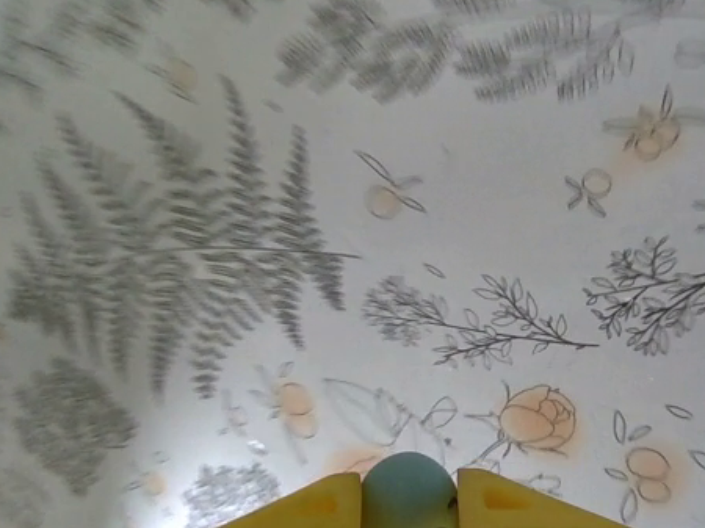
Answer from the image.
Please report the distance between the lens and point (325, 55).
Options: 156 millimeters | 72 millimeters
156 millimeters
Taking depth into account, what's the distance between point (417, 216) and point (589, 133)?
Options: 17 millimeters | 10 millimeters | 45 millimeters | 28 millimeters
45 millimeters
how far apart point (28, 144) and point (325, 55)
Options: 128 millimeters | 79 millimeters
128 millimeters
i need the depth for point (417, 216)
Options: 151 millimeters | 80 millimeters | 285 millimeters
151 millimeters
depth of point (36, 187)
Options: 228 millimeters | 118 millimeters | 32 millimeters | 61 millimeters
228 millimeters
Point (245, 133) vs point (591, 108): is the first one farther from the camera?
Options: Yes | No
Yes
